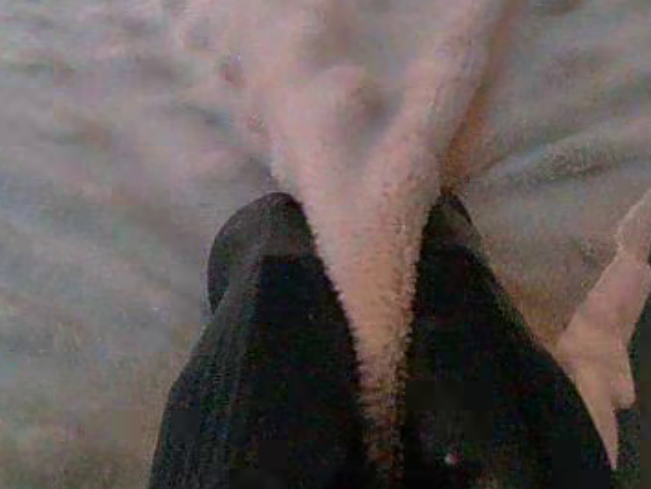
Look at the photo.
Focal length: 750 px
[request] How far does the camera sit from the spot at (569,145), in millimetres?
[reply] 110 millimetres
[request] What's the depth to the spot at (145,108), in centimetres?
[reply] 11.1 centimetres
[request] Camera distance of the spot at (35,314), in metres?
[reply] 0.088 metres
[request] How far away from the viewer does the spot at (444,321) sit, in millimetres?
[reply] 67 millimetres
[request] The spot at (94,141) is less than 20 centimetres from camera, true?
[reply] yes
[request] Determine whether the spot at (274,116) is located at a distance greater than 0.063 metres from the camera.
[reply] yes
